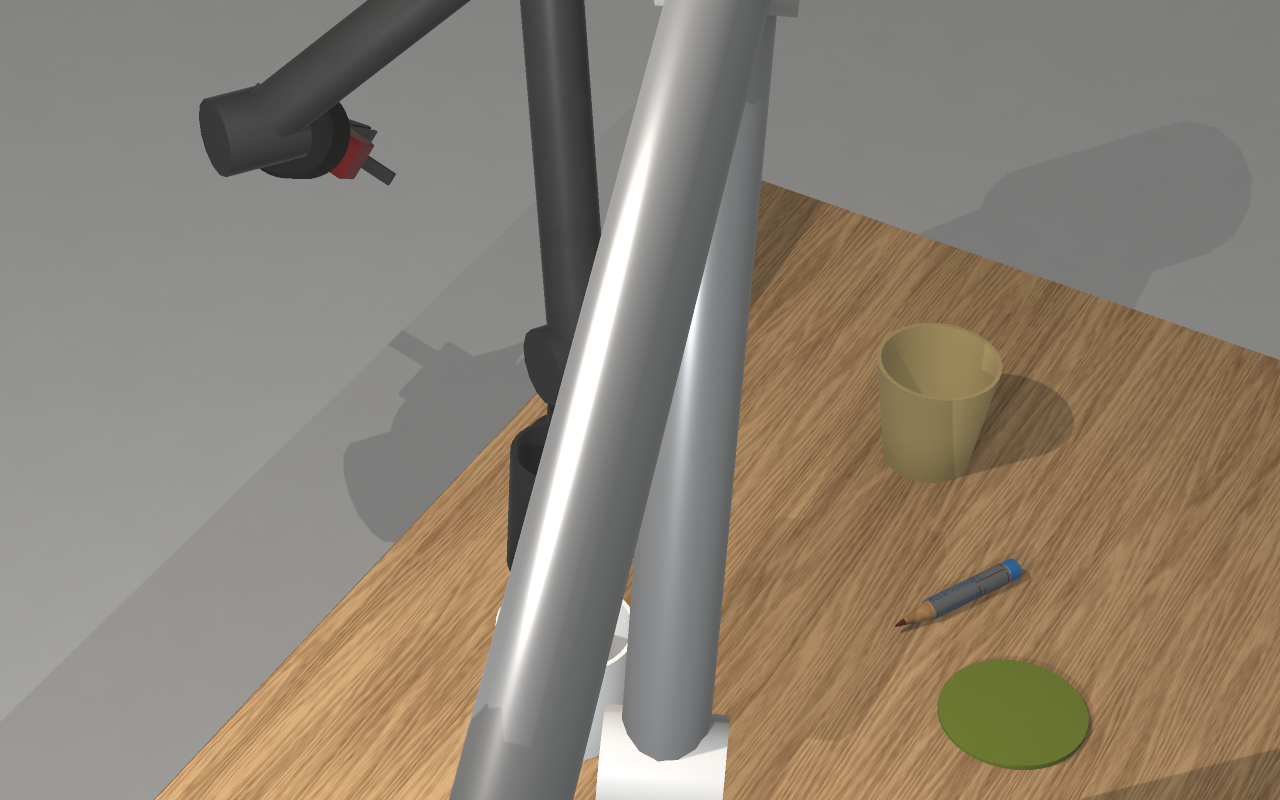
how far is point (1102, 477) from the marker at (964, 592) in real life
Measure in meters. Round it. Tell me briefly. 0.2 m
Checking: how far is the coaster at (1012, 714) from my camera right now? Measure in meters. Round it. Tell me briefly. Its depth is about 2.0 m.
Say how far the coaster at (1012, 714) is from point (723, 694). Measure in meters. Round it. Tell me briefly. I'd say 0.2 m.
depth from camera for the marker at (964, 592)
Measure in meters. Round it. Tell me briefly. Its depth is about 2.1 m.
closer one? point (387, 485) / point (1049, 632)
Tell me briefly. Point (1049, 632) sits closer.
